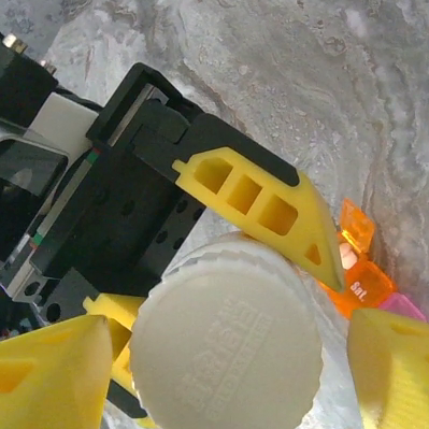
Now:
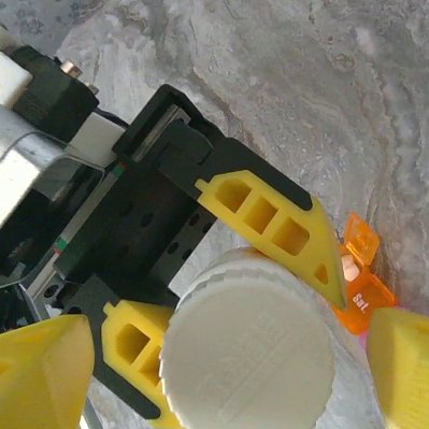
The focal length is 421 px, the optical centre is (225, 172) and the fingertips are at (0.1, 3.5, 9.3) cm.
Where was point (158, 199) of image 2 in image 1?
[139, 185]
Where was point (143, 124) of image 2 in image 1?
[117, 106]
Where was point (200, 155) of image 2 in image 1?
[176, 134]
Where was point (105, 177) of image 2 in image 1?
[80, 165]
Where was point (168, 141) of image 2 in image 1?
[142, 122]
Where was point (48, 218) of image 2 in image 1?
[15, 211]
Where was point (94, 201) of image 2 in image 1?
[69, 191]
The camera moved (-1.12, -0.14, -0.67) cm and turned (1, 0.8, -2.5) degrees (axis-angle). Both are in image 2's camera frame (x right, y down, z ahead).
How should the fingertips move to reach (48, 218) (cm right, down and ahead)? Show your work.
Match in image 1: (15, 211)
Lens distortion: small
Without the rotation = (15, 211) rotated by (-1, -0.8, 2.5) degrees = (6, 209)
Disparity in x = 6 - 48 = -42 px
Pixels from centre = 6 - 225 = -219 px
Depth = (focal length * move right - pixels from centre * move ahead) / disparity = (421 * (-1.12) - (-219) * (-0.67)) / (-42) = (-471.52 - 146.73) / (-42) = -618.25 / (-42) = 14.7 cm
Right of the camera = (x - centre x) * depth / focal length = (48 - 225) * 14.7 / 421 = -6.2 cm
Down from the camera = (y - centre y) * depth / focal length = (218 - 172) * 14.7 / 421 = 1.6 cm
From the fingertips = (right, down, depth) - fingertips = (-6.2, 1.6, 14.7) - (0.1, 3.5, 9.3) = (-6.3, -1.9, 5.4) cm
Between the fingers? no
